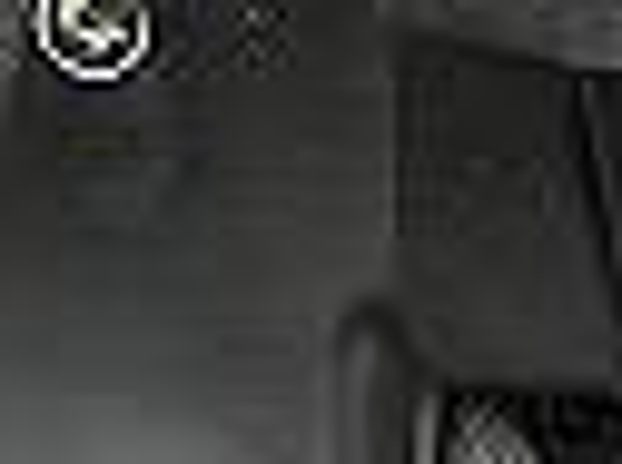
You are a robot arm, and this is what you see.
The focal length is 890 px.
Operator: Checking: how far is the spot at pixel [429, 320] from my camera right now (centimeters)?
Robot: It's roughly 52.7 centimeters from the lens.
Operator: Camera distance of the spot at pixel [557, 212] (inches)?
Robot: Estimated at 23.1 inches.
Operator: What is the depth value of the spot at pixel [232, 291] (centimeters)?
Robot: The depth is 46.2 centimeters.
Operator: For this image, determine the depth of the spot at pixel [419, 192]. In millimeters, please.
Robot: 556 millimeters or so.
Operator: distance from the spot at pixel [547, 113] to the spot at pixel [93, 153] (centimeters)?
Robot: My estimate is 32.4 centimeters.
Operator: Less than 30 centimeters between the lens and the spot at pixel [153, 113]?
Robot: No.
